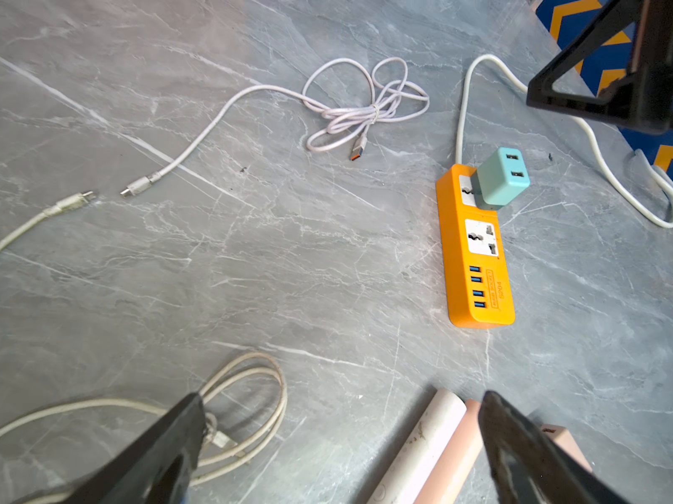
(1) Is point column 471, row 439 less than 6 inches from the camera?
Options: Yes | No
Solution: No
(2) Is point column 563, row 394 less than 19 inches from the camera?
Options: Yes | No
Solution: Yes
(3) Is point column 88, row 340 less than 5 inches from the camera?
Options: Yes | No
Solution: No
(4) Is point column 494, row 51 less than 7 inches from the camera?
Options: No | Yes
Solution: No
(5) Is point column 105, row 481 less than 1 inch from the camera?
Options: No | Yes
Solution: No
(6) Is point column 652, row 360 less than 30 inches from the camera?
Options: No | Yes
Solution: Yes
